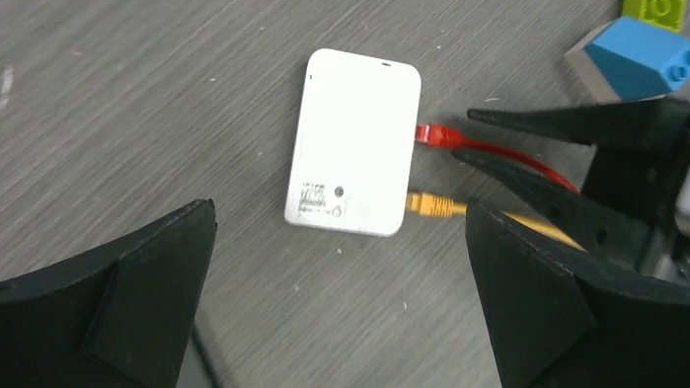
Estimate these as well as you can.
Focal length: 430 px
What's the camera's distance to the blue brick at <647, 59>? I'd say 25.7 centimeters.
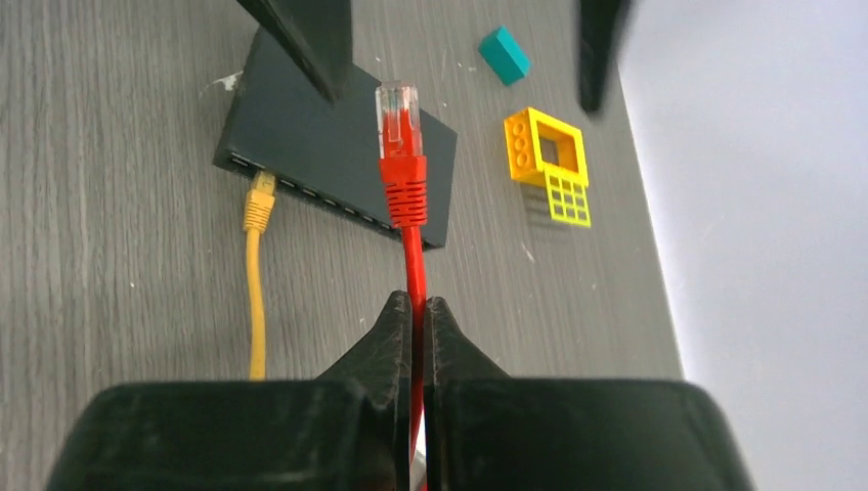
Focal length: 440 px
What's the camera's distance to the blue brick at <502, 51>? I'd say 43.2 centimeters.
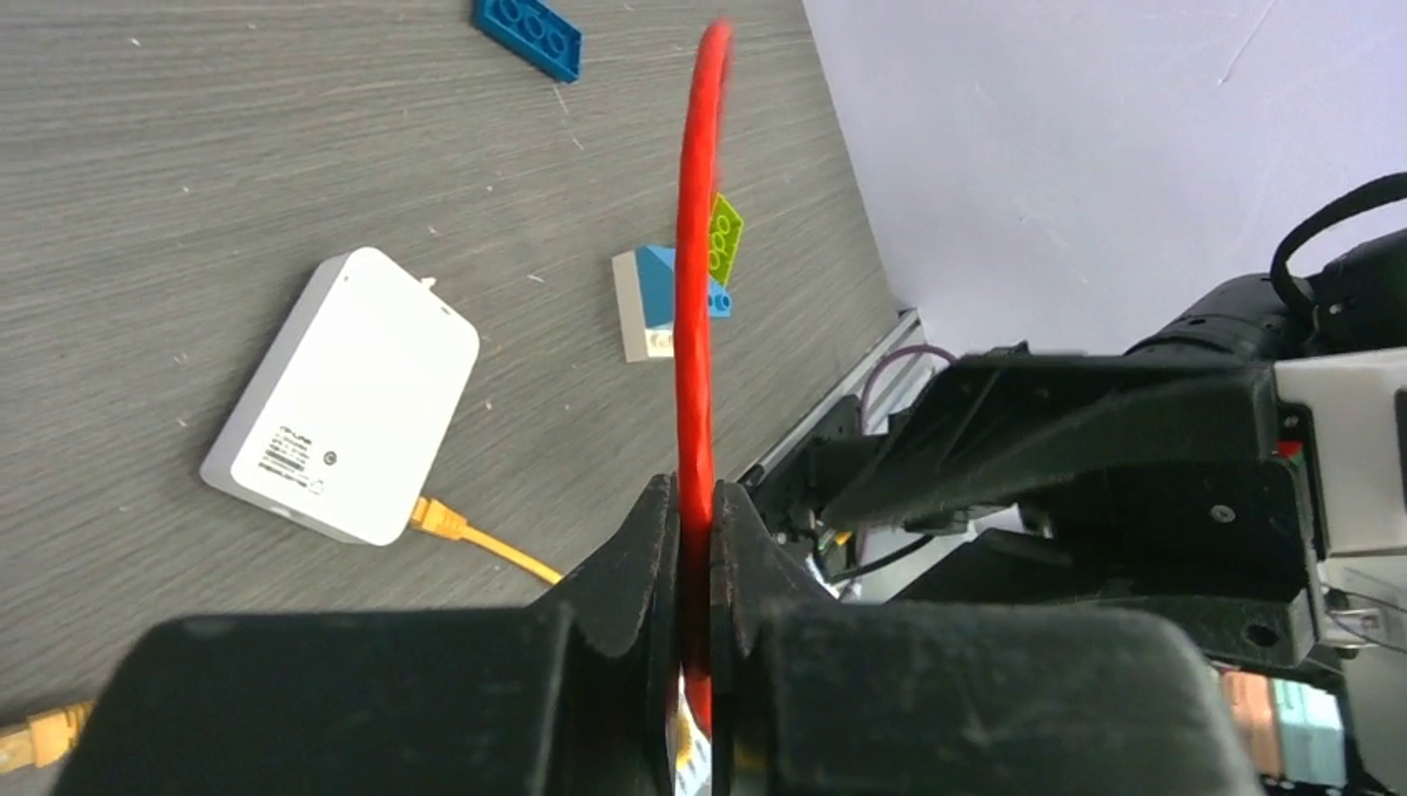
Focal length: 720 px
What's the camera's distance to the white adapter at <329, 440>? I'd say 26.0 centimeters.
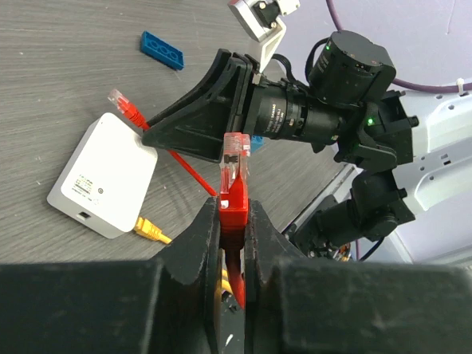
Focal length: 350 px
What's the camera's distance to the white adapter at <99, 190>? I'd say 28.4 centimeters.
